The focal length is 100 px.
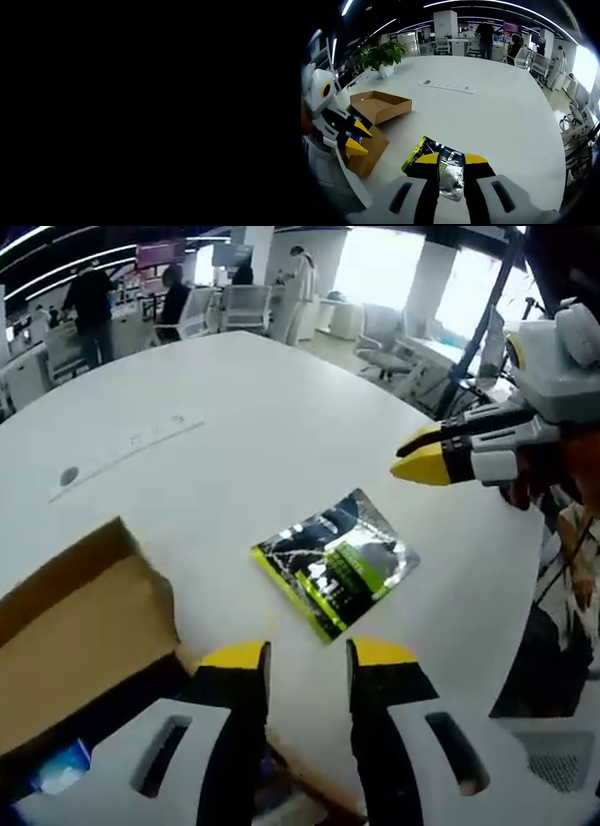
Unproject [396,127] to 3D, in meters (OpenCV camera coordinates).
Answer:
(-0.185, 0.059, 0.296)

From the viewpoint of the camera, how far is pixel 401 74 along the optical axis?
64.3cm

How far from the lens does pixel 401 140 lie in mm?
261

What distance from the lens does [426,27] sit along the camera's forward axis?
4.00m

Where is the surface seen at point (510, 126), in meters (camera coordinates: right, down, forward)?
(0.191, 0.053, 0.273)

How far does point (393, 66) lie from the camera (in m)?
0.68

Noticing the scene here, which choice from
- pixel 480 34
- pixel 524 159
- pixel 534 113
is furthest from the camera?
pixel 480 34

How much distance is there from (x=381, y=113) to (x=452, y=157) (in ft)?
0.70

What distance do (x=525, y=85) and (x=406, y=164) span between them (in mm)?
686

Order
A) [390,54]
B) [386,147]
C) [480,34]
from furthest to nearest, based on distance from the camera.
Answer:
1. [480,34]
2. [390,54]
3. [386,147]

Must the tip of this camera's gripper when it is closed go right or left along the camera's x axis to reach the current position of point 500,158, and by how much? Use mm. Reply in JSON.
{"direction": "right", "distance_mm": 115}

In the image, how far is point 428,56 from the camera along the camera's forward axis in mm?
982

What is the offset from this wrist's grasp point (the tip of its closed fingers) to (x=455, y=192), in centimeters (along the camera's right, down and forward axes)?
(0.0, 12.4, 3.2)

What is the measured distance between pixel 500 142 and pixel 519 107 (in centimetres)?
19.5

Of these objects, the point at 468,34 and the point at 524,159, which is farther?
the point at 468,34

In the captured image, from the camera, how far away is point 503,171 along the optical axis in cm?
18.0

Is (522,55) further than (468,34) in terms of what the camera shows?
No

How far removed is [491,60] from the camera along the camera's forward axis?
2.565 feet

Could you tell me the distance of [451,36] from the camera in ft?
13.41

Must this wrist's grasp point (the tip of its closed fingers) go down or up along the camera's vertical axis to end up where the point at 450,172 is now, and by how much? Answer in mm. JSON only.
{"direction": "down", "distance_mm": 89}

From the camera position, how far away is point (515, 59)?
5.387ft

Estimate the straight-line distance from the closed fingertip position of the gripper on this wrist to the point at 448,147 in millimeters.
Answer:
121

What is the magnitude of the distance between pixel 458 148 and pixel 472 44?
3.13 m

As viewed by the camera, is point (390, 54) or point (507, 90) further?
point (390, 54)

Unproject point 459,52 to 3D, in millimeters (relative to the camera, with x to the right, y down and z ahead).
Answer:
(259, -1786, 2685)

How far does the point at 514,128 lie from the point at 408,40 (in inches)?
266.17

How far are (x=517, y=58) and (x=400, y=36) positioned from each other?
21.473 ft
